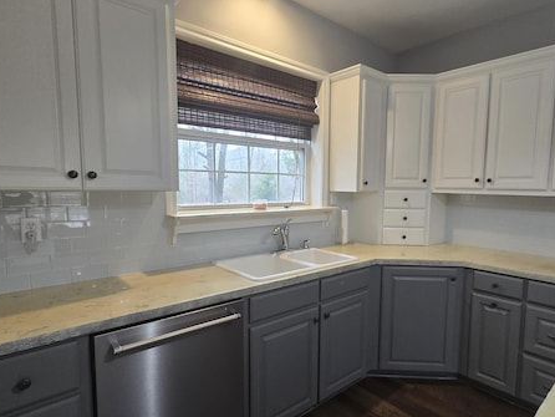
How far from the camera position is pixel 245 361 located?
1.67 m

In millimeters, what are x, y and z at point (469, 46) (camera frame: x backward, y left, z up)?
(-2631, -1584, 1326)

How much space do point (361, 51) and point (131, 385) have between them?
2.86m

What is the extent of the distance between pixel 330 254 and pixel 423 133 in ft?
4.02

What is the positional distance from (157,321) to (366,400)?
58.8 inches

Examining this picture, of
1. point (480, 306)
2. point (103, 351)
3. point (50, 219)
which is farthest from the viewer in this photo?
point (480, 306)

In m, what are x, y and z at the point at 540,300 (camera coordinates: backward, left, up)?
(-1.79, -1.55, -0.54)

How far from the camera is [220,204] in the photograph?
2.31 m

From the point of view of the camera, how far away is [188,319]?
58.3 inches

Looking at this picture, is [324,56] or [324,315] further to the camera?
[324,56]

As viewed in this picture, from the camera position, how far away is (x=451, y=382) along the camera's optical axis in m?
2.22

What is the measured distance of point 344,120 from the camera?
257cm

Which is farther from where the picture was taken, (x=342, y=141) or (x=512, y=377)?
(x=342, y=141)

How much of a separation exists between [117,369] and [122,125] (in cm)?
99

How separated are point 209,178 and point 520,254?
231 cm

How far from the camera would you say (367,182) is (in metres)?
2.57

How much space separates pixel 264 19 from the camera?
91.3 inches

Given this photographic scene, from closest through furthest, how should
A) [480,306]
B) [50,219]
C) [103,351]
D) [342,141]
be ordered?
[103,351], [50,219], [480,306], [342,141]

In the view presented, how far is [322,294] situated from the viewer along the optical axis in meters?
1.96

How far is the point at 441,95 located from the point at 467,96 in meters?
0.20

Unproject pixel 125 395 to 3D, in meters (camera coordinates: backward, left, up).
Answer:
(-1.35, 0.57, -0.71)

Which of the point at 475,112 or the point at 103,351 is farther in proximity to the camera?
the point at 475,112

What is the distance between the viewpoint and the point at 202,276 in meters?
1.85
